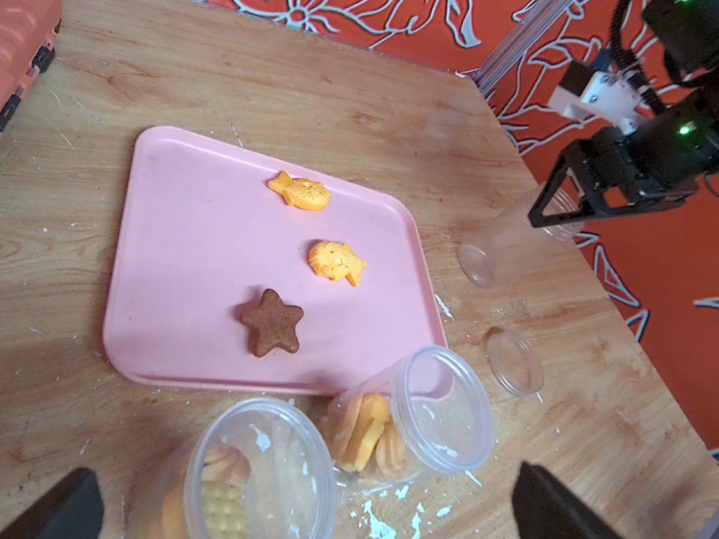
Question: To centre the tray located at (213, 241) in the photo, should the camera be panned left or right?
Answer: left

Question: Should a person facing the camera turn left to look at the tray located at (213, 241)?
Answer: no

